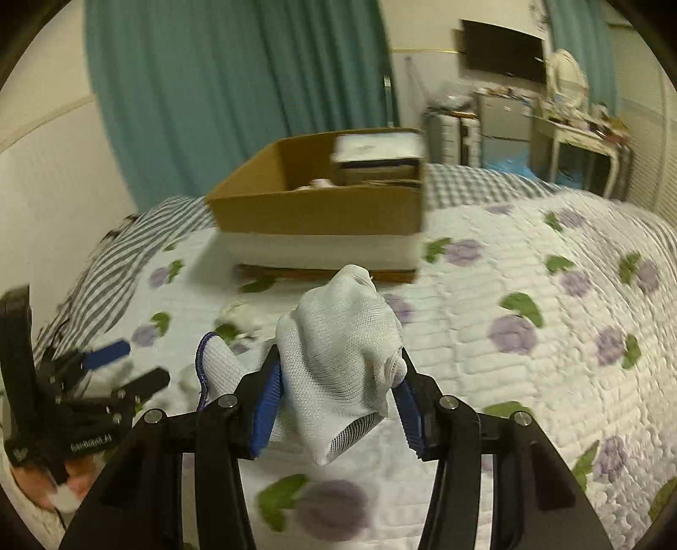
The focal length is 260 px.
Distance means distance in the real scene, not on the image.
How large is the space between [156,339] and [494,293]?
381mm

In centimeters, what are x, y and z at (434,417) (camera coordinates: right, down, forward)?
(3.0, 4.1, 6.9)

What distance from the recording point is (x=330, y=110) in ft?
5.712

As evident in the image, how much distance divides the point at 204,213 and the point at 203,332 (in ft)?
1.039

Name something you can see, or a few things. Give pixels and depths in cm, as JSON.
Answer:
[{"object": "dark blue cuff", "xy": [200, 368], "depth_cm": 11.4}, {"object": "smaller box", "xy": [376, 158], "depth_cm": 21.4}, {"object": "open cardboard box", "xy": [322, 211], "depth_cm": 21.2}]

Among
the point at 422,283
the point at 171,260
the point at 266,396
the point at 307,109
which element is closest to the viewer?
the point at 266,396

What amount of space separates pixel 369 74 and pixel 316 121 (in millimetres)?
587

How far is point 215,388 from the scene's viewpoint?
4.33 inches

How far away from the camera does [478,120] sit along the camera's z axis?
1232 millimetres

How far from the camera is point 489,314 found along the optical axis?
8.19 inches

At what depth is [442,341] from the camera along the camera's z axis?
0.207m

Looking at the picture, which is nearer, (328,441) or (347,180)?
(328,441)

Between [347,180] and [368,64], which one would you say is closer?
[347,180]

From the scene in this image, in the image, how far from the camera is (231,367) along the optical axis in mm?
114

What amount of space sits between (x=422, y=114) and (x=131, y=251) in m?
2.018

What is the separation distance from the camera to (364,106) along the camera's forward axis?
1.702 m

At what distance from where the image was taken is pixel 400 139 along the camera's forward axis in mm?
220

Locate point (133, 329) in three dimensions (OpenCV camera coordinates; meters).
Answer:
(-0.278, 0.062, 0.272)
